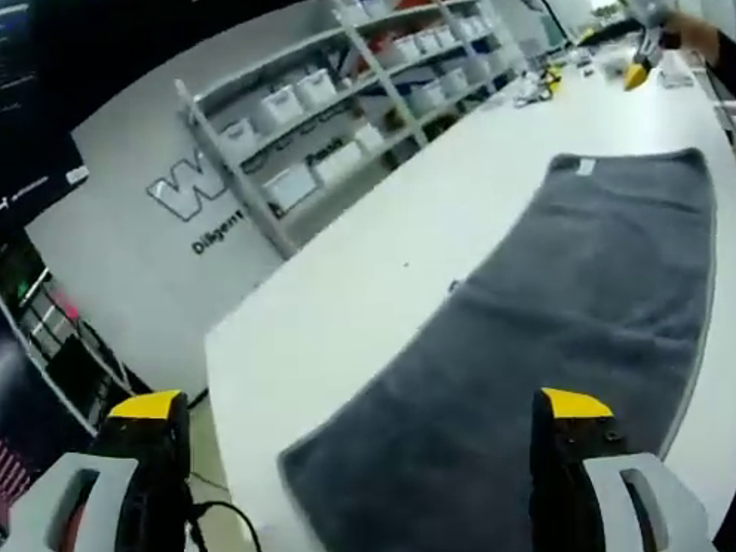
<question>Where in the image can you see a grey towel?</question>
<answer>(499, 362)</answer>
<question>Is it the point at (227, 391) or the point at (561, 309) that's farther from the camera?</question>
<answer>the point at (227, 391)</answer>
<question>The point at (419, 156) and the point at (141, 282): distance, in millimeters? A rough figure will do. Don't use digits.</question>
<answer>two thousand two hundred twenty-six millimetres</answer>
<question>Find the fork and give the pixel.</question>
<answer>not in frame</answer>
